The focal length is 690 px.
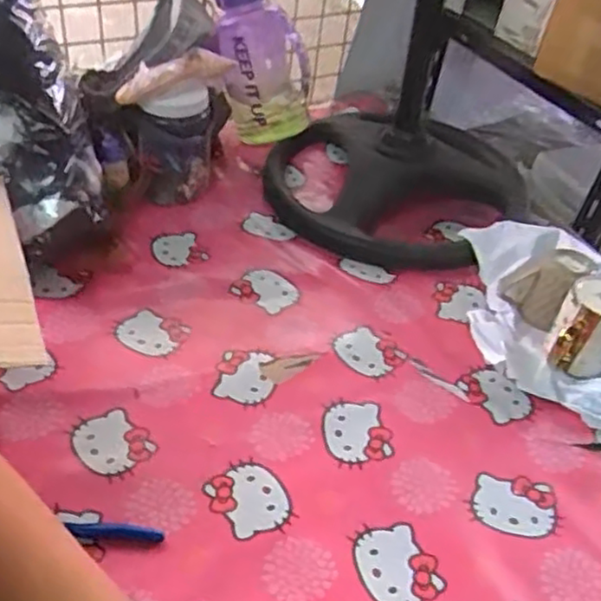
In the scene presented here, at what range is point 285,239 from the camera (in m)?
0.972

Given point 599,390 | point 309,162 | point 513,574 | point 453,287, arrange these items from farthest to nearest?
point 309,162
point 453,287
point 599,390
point 513,574

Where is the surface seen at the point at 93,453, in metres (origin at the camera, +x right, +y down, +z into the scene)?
(-0.210, 0.155, 0.677)

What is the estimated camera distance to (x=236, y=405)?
74.2 centimetres

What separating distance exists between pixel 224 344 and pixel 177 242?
20.8 centimetres

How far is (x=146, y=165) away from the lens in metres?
1.024

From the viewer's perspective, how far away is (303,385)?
0.769m

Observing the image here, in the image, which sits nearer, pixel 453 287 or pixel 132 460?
pixel 132 460

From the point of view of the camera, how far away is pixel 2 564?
0.337 metres

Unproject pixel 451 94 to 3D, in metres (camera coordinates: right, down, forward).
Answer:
(0.307, -0.417, 1.447)

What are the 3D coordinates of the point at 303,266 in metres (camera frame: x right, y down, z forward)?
(0.003, -0.045, 0.924)

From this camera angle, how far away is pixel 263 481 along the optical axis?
67.0cm

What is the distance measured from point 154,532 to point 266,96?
764 millimetres

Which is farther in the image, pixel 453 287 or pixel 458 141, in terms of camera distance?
pixel 458 141

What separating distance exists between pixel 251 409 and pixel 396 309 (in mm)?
249

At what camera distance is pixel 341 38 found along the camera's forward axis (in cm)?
131.0

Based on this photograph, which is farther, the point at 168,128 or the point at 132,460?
the point at 168,128

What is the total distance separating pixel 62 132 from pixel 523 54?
724 millimetres

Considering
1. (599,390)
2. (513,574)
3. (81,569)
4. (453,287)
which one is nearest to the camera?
(81,569)

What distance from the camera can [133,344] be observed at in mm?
801

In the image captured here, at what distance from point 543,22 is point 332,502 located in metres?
0.795

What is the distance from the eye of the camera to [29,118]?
0.796 meters

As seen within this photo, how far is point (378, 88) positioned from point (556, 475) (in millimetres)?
847
